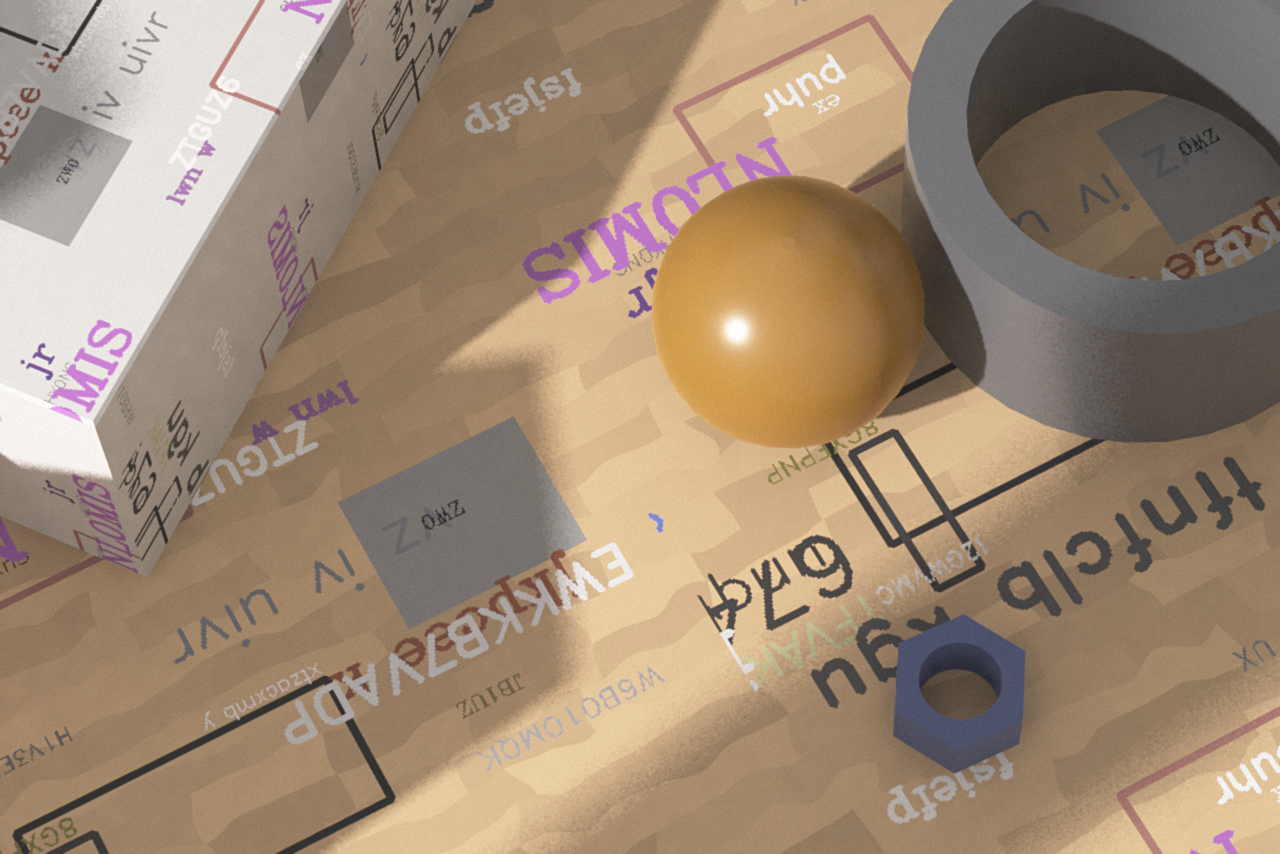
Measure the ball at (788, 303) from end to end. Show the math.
Physical size ≈ 5.6 cm
Edges: (788, 175), (788, 447)
Size in the image = 447 - 175 = 272 px
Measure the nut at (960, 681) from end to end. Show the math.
Physical size ≈ 3.2 cm
Edges: (955, 772), (964, 614)
Size in the image = sqrt((964 - 955)^2 + (772 - 614)^2) = 158 px
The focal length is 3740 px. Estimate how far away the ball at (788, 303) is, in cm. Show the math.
Depth = focal length * physical size / size in the image = 3740 * 5.6 / 272 = 77.0 cm
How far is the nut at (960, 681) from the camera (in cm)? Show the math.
Depth = focal length * physical size / size in the image = 3740 * 3.2 / 158 = 75.7 cm
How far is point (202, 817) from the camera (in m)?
0.76
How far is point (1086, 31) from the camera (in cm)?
81.0
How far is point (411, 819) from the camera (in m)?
0.76
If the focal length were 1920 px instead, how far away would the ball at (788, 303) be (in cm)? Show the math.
Depth = focal length * physical size / size in the image = 1920 * 5.6 / 272 = 39.5 cm
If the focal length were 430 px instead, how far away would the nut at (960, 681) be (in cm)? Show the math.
Depth = focal length * physical size / size in the image = 430 * 3.2 / 158 = 8.7 cm
